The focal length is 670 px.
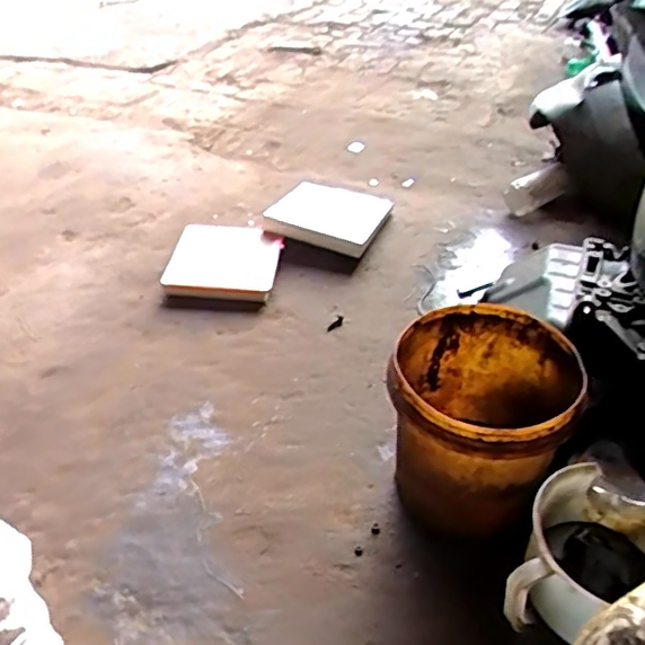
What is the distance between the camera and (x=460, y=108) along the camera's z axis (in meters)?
2.58

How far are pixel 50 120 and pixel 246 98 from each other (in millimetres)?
713

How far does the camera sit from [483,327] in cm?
106.7

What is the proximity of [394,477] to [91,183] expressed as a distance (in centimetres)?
137.4

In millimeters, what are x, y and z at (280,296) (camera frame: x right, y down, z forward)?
(-94, -59, 1500)

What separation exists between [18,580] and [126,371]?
1017 millimetres

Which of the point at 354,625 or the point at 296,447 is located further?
the point at 296,447

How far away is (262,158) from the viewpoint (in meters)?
2.16

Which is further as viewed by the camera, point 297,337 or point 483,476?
point 297,337

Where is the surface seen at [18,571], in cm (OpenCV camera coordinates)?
(-15.4, 12.6, 34.3)

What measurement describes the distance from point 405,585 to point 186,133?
1.71 metres

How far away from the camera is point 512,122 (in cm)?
239.4

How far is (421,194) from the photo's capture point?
1.95m

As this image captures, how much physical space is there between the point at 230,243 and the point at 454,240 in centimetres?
56.5

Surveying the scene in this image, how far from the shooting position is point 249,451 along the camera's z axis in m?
1.18

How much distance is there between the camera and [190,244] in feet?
5.38

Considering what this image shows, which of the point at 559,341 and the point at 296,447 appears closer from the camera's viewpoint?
the point at 559,341

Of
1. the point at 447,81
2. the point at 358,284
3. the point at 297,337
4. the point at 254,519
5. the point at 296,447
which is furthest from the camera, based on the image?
the point at 447,81

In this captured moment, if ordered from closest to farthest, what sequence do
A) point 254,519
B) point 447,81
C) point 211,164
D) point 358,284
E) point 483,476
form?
point 483,476
point 254,519
point 358,284
point 211,164
point 447,81

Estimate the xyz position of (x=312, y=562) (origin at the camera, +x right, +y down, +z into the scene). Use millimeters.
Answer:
(-14, 357, 1005)

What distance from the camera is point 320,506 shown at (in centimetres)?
108.4

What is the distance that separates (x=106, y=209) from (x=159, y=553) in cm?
104.3

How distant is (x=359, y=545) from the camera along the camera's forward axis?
1.03 m
